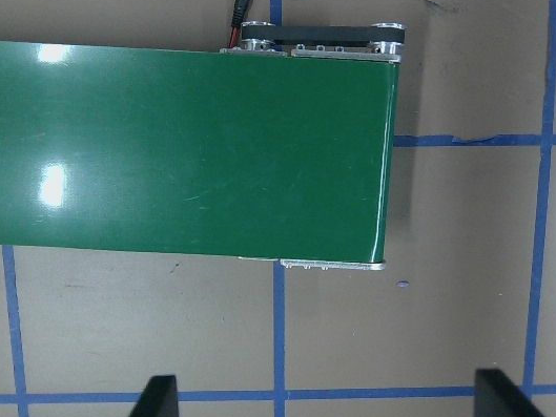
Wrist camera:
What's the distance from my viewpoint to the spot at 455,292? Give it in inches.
Close to 17.5 inches.

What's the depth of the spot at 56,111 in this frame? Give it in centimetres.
Around 35.4 centimetres.

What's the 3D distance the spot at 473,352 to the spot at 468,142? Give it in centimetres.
It's about 19.7 centimetres.

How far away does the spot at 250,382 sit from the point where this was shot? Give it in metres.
Its depth is about 0.461 metres.

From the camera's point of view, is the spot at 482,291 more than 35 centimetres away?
Yes.

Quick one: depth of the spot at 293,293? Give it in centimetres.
44.6 centimetres, roughly.

